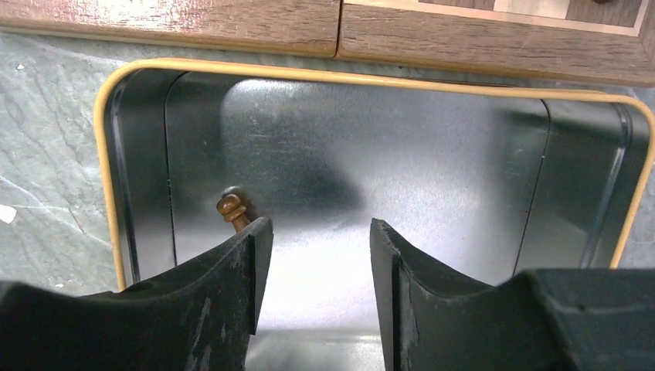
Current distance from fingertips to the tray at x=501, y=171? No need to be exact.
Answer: 10 cm
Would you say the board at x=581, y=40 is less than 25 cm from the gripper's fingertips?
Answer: yes
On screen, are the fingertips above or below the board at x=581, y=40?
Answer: below
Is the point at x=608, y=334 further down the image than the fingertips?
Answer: yes
